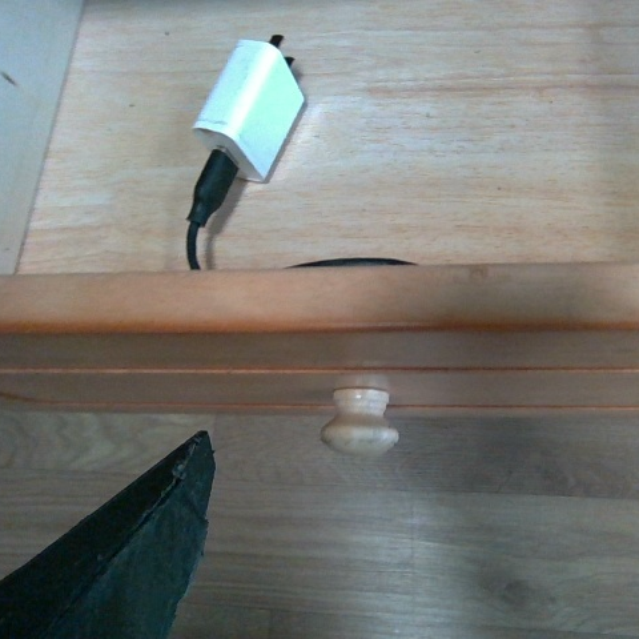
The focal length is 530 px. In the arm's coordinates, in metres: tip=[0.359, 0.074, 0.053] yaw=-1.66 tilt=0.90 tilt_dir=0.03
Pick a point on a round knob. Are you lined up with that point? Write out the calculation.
Round knob: pixel (360, 420)
Where the gripper would land, going straight down: (448, 511)
Offset right in the image ≈ -0.021 m
Offset up in the image ≈ 0.016 m
Image right, in the arm's axes = (cos(yaw), sin(yaw)) = (cos(-1.66), sin(-1.66)) = (-0.089, -0.996)
Image up, in the arm's axes = (-sin(yaw), cos(yaw)) = (0.996, -0.089)
Move = offset right * image right + offset up * image up = -0.021 * (-0.089, -0.996) + 0.016 * (0.996, -0.089) = (0.018, 0.019) m
Target = tip + move = (0.359, 0.074) + (0.018, 0.019) = (0.377, 0.093) m
Distance to move = sqrt(0.018^2 + 0.019^2) = 0.026 m
Lined up (within 0.02 m)? 0.026 >= 0.02, so no
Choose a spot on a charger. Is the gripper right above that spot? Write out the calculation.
Charger: pixel (250, 108)
Where the gripper would land, going straight down: (448, 511)
Offset right in the image ≈ -0.070 m
Offset up in the image ≈ 0.142 m
Image right, in the arm's axes = (cos(yaw), sin(yaw)) = (cos(-1.66), sin(-1.66)) = (-0.089, -0.996)
Image up, in the arm's axes = (-sin(yaw), cos(yaw)) = (0.996, -0.089)
Move = offset right * image right + offset up * image up = -0.070 * (-0.089, -0.996) + 0.142 * (0.996, -0.089) = (0.148, 0.057) m
Target = tip + move = (0.359, 0.074) + (0.148, 0.057) = (0.507, 0.131) m
Distance to move = sqrt(0.148^2 + 0.057^2) = 0.159 m
Lined up (within 0.02 m)? 0.159 >= 0.02, so no
